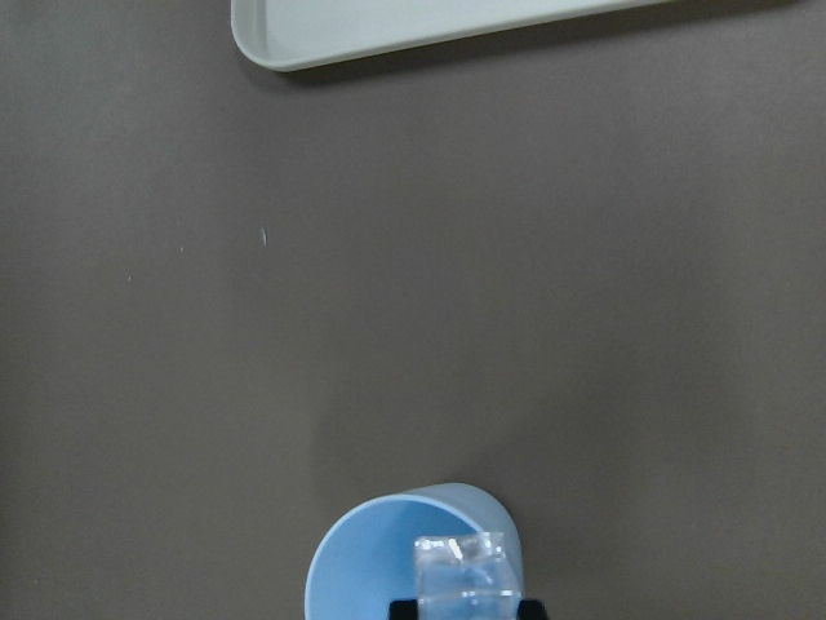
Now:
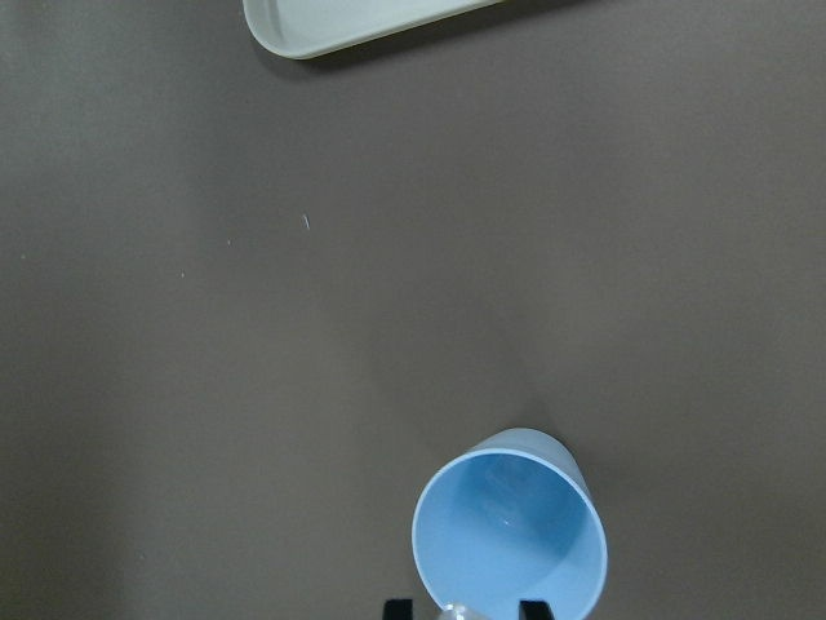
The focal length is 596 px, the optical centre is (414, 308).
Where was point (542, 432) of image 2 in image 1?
[486, 491]
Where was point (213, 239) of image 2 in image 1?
[166, 245]
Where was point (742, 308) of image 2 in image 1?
[714, 375]
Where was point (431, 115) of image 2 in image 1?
[405, 139]
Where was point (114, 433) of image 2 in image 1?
[31, 440]
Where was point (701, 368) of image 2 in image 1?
[664, 438]
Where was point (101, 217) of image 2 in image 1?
[58, 211]
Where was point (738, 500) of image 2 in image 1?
[695, 595]
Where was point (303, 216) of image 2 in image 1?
[262, 230]
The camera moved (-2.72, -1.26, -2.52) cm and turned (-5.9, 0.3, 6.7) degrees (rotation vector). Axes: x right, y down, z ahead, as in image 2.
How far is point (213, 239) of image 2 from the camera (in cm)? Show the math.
Same point in image 1: (166, 245)
Lens distortion: small
With the camera's turn undone = (166, 245) rotated by (5.9, -0.3, -6.7) degrees = (149, 212)
Shift in x = 149 - 213 = -64 px
Pixels from centre = 149 - 414 = -265 px
Depth = (focal length * move right - pixels from centre * move ahead) / shift = (596 * (-2.72) - (-265) * (-2.52)) / (-64) = (-1621.12 - 667.8) / (-64) = -2288.92 / (-64) = 35.8 cm
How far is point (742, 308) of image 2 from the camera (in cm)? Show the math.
Same point in image 1: (714, 375)
Lens distortion: small
With the camera's turn undone = (714, 375) rotated by (5.9, -0.3, -6.7) degrees = (711, 278)
Shift in x = 711 - 742 = -31 px
Pixels from centre = 711 - 414 = 297 px
Depth = (focal length * move right - pixels from centre * move ahead) / shift = (596 * (-2.72) - 297 * (-2.52)) / (-31) = (-1621.12 - (-748.44)) / (-31) = -872.68 / (-31) = 28.2 cm
